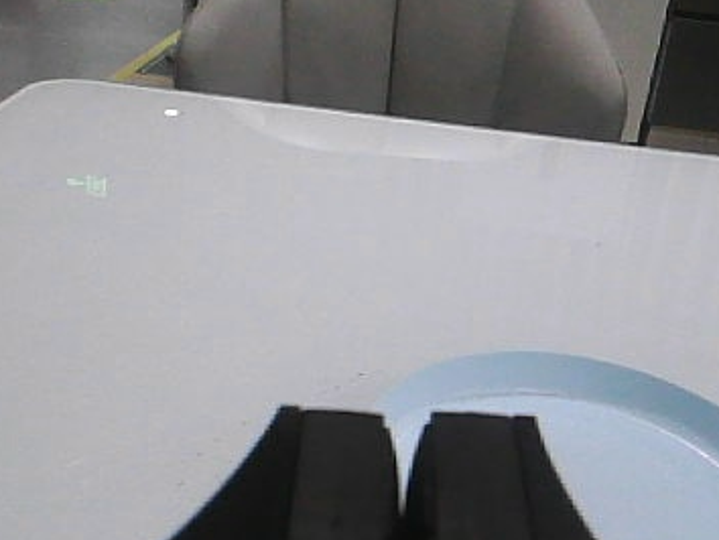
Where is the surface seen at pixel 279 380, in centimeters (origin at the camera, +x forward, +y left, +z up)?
(48.2, 3.8, -5.3)

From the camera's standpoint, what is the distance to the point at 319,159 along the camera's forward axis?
78.9cm

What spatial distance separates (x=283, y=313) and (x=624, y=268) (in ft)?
0.78

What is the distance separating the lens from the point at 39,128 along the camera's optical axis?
79.1 centimetres

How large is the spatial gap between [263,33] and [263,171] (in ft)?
1.35

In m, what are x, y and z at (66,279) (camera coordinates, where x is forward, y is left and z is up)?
(0.561, 0.162, -0.005)

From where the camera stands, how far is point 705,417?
46.7cm

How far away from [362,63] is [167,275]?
2.150ft

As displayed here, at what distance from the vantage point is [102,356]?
490 mm

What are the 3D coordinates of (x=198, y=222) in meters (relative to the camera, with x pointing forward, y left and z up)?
(0.652, 0.105, 0.031)

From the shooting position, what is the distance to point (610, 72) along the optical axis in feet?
3.56

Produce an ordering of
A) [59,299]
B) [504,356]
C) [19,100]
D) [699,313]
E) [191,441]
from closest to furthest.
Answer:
[191,441] < [504,356] < [59,299] < [699,313] < [19,100]

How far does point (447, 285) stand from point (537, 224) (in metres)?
0.14

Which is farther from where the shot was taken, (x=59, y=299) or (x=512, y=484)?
(x=59, y=299)

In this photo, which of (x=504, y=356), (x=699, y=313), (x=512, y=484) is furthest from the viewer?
(x=699, y=313)

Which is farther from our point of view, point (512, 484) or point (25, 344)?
point (25, 344)

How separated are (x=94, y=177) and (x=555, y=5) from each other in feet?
2.05

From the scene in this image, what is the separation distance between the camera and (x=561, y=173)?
2.670 ft

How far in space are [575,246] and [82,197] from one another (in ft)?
1.09

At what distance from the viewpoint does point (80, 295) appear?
545 millimetres

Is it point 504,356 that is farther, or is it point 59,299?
point 59,299

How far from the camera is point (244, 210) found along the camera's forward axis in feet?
2.22

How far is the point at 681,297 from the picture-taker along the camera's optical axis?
2.003 ft
